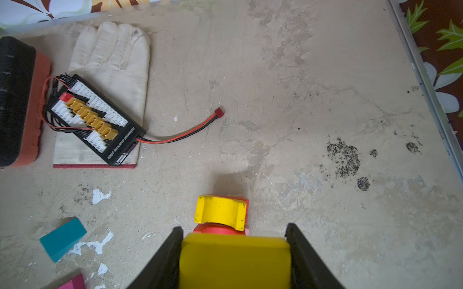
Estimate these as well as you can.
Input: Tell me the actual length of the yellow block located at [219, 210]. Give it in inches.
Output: about 2.3 in
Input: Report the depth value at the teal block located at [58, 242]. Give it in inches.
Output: about 8.9 in
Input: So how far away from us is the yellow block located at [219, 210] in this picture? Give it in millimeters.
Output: about 189 mm
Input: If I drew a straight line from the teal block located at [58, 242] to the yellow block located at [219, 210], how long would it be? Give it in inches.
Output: about 9.4 in
